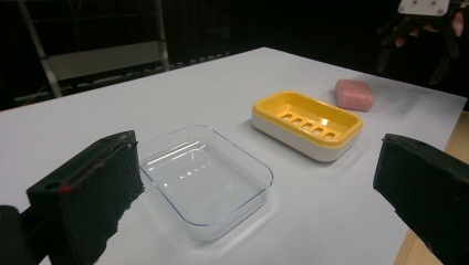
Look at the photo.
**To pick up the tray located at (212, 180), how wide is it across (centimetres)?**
About 9.2 centimetres.

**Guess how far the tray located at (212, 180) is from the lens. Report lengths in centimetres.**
It's roughly 25.8 centimetres from the lens.

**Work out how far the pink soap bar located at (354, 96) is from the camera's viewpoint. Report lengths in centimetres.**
Estimated at 39.5 centimetres.

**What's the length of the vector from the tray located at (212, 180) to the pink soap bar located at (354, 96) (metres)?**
About 0.283 metres.

